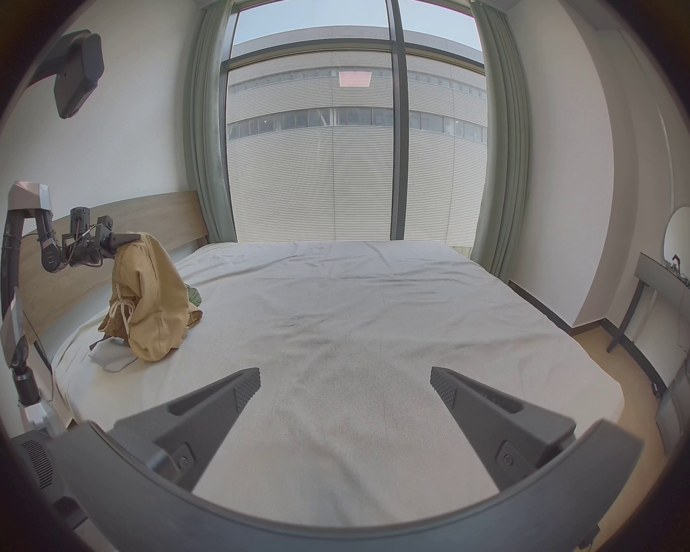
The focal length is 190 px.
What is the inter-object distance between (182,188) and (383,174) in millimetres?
1649

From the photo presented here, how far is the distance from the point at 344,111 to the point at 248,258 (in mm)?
1306

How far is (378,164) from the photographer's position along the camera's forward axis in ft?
4.33

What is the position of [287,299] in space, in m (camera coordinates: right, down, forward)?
(-0.200, 0.080, 0.631)

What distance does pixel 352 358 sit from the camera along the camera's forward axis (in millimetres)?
394

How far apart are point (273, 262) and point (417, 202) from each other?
113.2 cm

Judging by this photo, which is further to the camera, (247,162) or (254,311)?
(247,162)

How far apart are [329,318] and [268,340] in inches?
7.09

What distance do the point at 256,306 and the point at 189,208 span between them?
48.90 inches

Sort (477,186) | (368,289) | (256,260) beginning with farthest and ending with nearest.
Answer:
1. (477,186)
2. (256,260)
3. (368,289)

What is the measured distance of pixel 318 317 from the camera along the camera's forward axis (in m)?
0.54

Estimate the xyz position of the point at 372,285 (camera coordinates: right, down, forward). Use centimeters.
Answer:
(10.9, 3.5, 71.6)

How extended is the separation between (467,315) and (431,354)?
0.764ft

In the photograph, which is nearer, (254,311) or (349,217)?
(254,311)

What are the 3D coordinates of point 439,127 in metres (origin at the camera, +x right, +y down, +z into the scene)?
(0.730, -1.149, 1.089)

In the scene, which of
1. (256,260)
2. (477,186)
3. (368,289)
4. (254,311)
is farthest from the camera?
(477,186)

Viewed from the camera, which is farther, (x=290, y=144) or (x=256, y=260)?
(x=290, y=144)

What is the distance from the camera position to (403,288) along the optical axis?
69.7cm

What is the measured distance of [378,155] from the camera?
129.0 cm

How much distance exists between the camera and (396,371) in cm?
35.3

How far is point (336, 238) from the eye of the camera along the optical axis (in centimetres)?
154.9

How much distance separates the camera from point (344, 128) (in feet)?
3.94

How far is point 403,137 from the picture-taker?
1.10m
